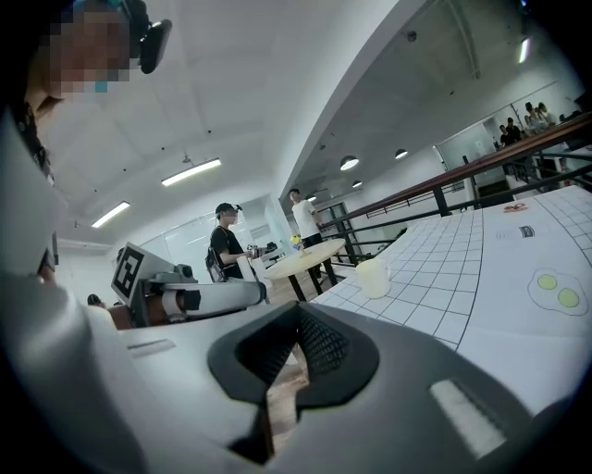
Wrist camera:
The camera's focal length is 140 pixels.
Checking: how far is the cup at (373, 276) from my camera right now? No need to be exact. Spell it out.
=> one foot
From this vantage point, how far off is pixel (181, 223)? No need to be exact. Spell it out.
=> ten feet
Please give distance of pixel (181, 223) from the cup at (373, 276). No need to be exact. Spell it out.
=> fourteen feet
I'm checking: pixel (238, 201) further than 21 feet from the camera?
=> no
